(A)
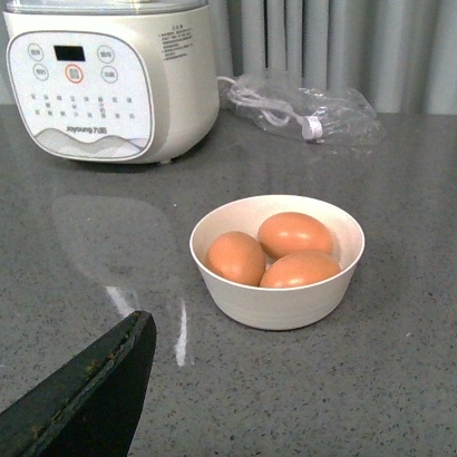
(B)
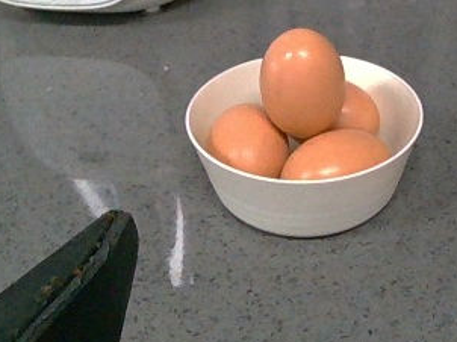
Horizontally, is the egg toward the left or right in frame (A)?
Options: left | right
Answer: right
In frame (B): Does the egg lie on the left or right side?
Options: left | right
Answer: right
